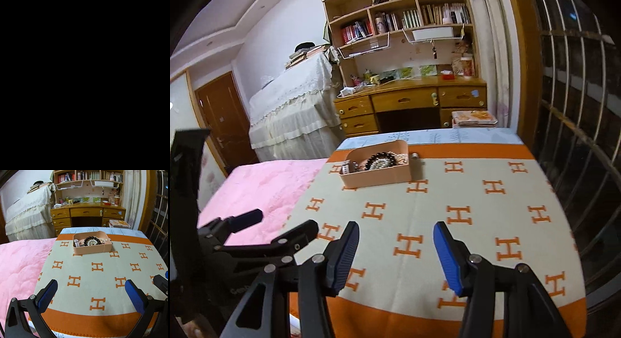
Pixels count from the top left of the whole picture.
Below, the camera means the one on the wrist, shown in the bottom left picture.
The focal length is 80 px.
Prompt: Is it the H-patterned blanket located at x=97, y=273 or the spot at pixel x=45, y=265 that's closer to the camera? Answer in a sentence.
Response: The H-patterned blanket located at x=97, y=273 and the spot at pixel x=45, y=265 differ in depth, and the closer of them is the H-patterned blanket located at x=97, y=273.

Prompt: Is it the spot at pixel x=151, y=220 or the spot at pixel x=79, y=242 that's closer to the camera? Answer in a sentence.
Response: The spot at pixel x=151, y=220 and the spot at pixel x=79, y=242 differ in depth, and the closer of them is the spot at pixel x=79, y=242.

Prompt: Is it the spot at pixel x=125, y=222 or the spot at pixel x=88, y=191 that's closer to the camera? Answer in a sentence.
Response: The spot at pixel x=125, y=222 and the spot at pixel x=88, y=191 differ in depth, and the closer of them is the spot at pixel x=125, y=222.

